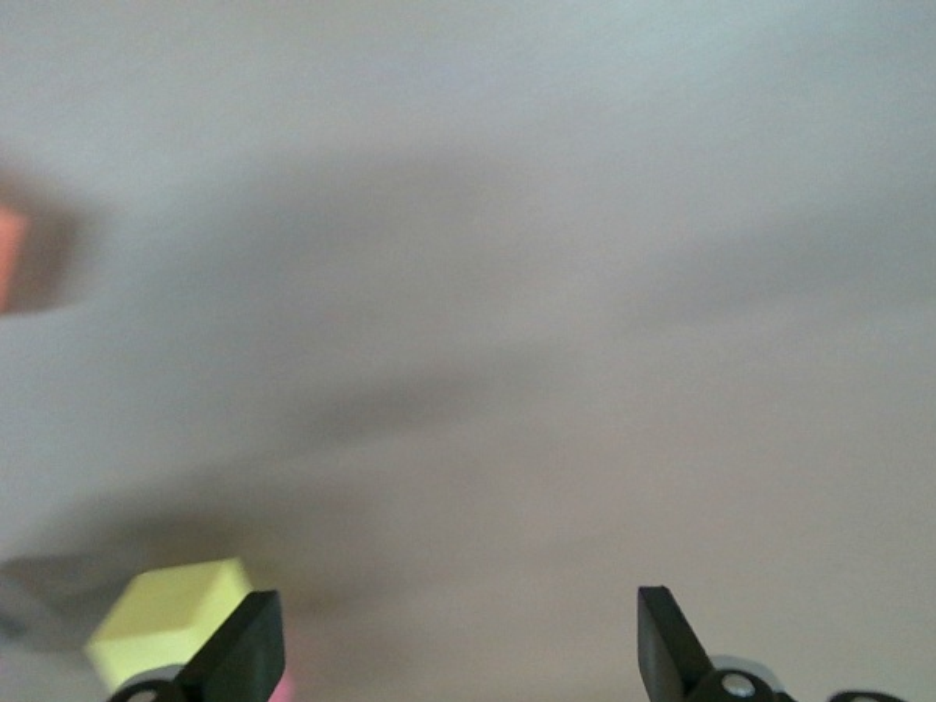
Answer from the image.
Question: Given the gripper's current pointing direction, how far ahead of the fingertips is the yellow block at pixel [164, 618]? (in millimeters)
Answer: 189

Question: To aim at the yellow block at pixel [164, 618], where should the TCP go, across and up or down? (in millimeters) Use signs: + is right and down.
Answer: [-192, 109]

